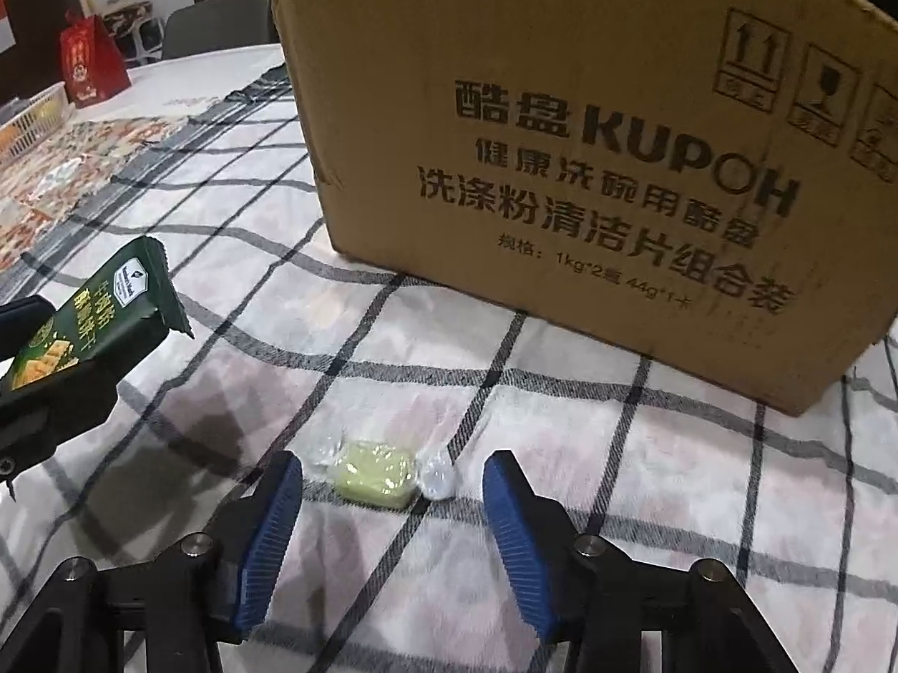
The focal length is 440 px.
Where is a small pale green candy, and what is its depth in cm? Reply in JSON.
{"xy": [371, 473], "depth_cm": 13.1}
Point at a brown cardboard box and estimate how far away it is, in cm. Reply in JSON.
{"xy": [645, 134], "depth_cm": 9.2}
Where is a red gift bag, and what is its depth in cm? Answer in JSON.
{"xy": [89, 56], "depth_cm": 54.2}
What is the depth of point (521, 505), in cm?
9.0
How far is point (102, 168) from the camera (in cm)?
35.6
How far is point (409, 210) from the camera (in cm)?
16.1
